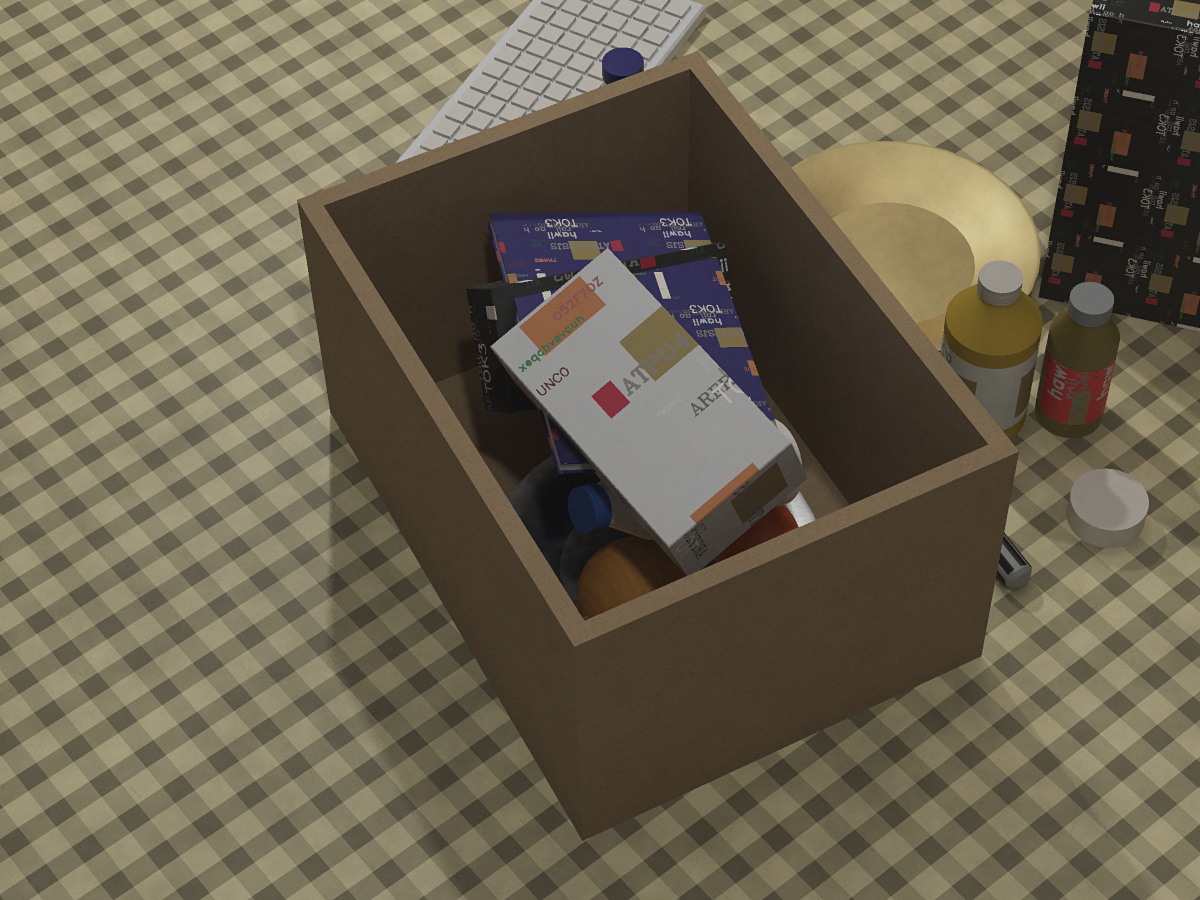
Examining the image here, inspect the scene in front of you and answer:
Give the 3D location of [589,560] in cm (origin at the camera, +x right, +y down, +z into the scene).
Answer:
(-0.7, 7.2, 164.9)

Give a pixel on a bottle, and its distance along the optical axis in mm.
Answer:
(1078,363), 1736 mm

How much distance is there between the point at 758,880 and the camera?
5.189 ft

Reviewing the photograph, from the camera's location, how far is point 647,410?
5.031ft

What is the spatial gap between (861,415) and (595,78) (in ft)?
1.543

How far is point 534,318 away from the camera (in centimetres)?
157.4

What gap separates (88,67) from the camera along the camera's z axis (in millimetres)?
2056

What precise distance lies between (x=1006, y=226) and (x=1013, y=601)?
33.6cm

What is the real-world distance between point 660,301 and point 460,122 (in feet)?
1.263

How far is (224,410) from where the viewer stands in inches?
71.94

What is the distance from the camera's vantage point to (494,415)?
1.816m

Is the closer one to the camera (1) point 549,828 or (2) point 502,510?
(2) point 502,510

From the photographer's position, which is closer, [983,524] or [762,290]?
[983,524]

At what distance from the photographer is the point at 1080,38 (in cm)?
205.9

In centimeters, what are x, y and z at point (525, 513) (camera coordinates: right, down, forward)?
(-5.1, 4.4, 174.0)

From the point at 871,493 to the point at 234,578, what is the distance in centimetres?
44.1

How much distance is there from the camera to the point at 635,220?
1.719 meters

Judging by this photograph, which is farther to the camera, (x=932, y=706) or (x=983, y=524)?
(x=932, y=706)
